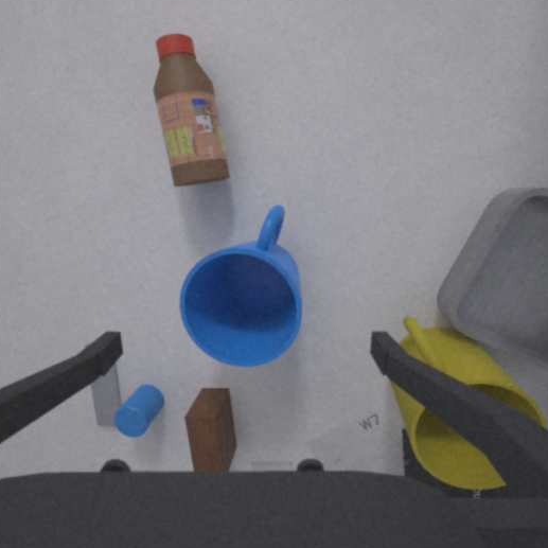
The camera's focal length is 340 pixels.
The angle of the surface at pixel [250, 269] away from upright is 90°.
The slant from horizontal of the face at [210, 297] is 85°.
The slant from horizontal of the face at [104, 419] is 0°.
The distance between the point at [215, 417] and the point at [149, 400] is 8.7 cm.
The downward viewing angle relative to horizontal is 74°.
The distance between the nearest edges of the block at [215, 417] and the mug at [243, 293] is 9.0 cm.
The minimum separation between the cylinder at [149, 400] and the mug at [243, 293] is 13.8 cm.
